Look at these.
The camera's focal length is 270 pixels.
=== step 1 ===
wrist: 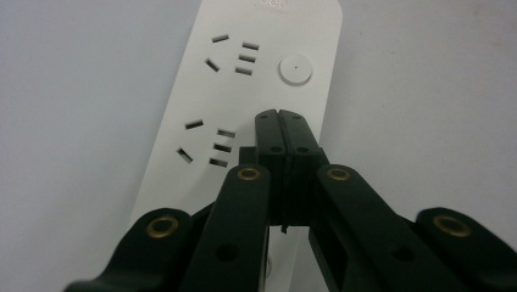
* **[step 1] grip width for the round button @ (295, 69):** 1.4 cm
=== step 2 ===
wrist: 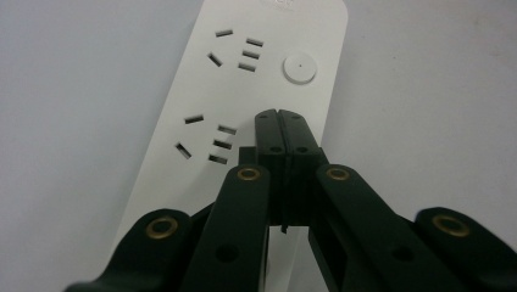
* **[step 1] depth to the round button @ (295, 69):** 11.9 cm
